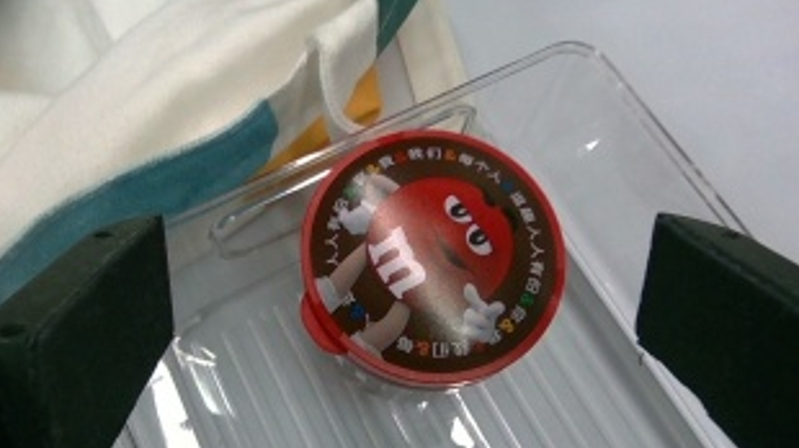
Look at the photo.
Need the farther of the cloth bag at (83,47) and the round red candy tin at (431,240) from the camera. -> cloth bag
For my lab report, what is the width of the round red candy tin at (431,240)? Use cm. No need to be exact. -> 6
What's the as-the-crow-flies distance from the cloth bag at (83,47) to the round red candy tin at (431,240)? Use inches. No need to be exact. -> 7
